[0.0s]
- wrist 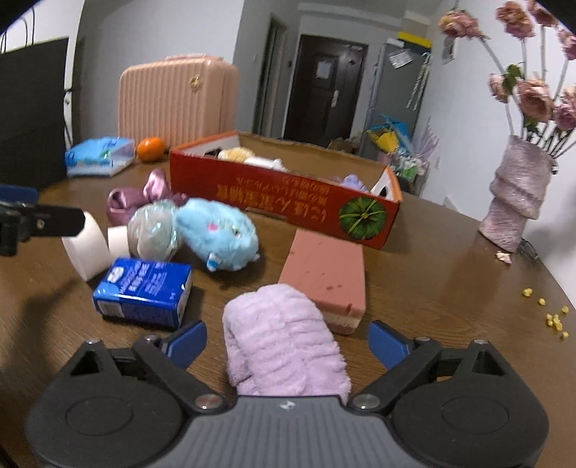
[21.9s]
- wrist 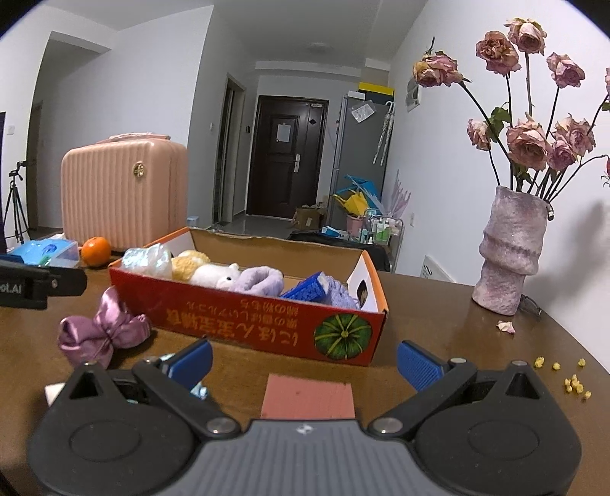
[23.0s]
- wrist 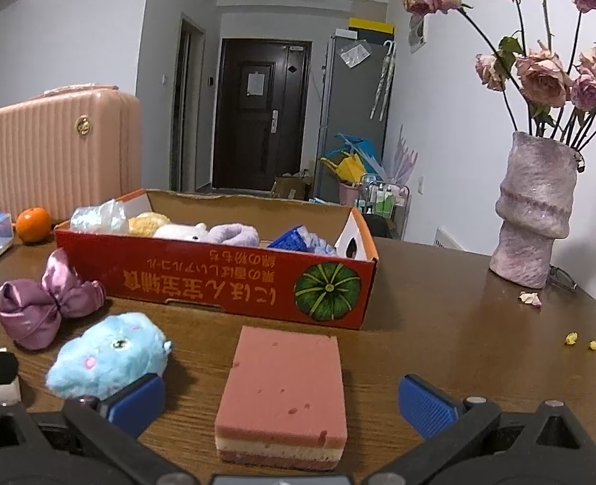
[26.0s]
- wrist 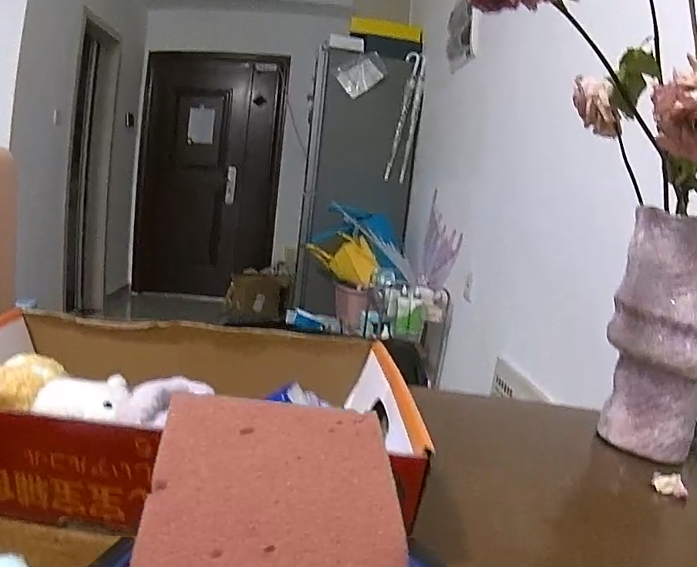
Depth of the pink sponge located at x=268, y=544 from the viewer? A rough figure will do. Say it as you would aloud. twelve centimetres
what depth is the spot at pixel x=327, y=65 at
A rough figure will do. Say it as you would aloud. two hundred ninety-one centimetres
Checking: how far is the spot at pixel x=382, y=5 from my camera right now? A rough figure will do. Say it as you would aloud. three hundred fifty centimetres
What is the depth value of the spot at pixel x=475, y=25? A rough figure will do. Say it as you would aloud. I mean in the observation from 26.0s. two hundred two centimetres
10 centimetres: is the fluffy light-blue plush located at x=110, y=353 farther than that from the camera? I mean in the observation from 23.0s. yes
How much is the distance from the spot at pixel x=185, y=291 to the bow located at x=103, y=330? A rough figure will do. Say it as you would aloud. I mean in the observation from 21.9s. ten centimetres
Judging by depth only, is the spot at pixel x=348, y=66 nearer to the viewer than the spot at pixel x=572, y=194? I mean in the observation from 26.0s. no
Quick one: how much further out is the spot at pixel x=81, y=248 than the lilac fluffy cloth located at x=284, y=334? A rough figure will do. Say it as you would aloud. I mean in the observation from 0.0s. six centimetres
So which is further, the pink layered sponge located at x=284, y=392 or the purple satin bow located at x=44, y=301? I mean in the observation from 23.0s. the purple satin bow
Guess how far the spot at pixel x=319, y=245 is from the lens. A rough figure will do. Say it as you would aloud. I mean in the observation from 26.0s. two hundred ninety centimetres
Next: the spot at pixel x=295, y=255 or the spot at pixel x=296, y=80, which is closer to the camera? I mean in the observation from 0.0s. the spot at pixel x=295, y=255
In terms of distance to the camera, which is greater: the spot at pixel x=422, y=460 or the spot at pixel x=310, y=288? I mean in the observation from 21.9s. the spot at pixel x=310, y=288
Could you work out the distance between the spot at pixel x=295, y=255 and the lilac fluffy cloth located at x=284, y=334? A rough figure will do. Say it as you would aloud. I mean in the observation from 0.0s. twelve centimetres
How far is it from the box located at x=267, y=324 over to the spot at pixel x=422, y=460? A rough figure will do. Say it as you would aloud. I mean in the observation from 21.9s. twenty-five centimetres
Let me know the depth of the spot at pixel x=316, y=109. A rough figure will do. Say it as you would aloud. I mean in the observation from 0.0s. four hundred fifteen centimetres
